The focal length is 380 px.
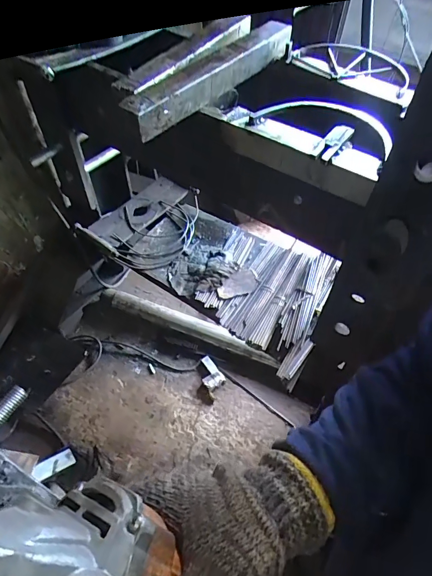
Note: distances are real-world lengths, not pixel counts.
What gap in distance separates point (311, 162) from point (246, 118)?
12.9 centimetres

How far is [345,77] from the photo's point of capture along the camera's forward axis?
2.242 ft

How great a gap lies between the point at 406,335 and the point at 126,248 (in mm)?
821

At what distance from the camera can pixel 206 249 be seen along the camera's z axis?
120.5 cm

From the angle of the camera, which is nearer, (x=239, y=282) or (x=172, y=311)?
(x=239, y=282)

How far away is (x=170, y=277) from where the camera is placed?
3.698 ft

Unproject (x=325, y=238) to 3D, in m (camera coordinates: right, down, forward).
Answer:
(0.187, -0.084, 0.647)

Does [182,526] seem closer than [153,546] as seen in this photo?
No

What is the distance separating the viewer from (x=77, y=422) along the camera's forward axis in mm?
1259

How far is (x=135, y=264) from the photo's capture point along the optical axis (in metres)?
1.165

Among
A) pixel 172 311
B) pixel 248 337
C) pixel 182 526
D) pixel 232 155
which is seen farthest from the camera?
pixel 172 311

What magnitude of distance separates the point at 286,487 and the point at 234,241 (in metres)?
0.966

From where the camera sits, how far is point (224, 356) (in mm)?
1372

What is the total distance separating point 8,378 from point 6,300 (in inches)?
10.72

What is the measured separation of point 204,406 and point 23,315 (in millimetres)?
732

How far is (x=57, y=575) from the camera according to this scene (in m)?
0.157

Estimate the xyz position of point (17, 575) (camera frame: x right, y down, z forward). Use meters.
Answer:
(-0.077, 0.112, 0.148)

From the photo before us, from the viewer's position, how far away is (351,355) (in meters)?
0.813

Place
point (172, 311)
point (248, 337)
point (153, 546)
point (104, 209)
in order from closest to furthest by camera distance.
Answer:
point (153, 546)
point (248, 337)
point (104, 209)
point (172, 311)

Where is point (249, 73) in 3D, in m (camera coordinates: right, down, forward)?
(0.062, -0.399, 0.707)

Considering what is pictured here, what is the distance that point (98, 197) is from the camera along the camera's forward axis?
47.41 inches

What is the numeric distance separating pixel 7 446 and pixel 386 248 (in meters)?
1.195

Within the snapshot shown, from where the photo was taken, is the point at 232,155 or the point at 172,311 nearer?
the point at 232,155
